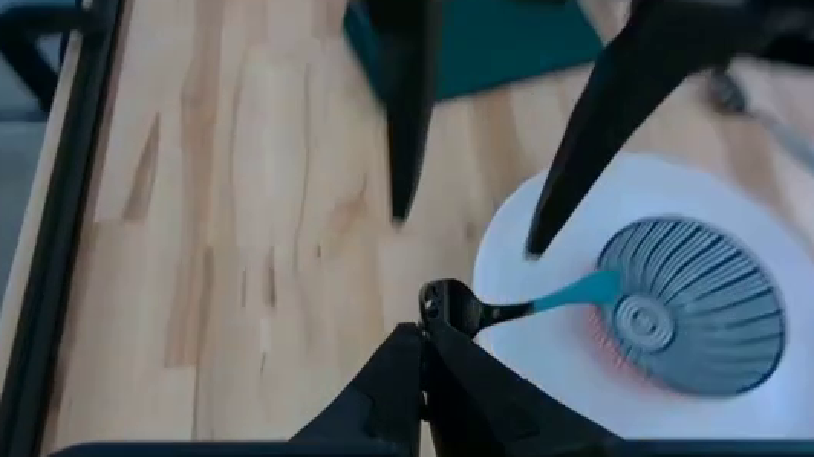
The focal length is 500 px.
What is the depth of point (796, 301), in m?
0.372
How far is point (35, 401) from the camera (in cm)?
31.7
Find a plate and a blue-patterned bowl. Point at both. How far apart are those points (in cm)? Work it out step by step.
Plate: at (799, 407), depth ≈ 33.8 cm
Blue-patterned bowl: at (693, 321), depth ≈ 34.9 cm
Offset in the image plane ≈ 8.7 cm
Depth offset = 34.9 - 33.8 = 1.1 cm
Straight-line distance = √(offset in the image plane² + depth offset²) = √(8.7² + 1.1²) = 8.8 cm
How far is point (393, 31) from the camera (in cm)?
14.6
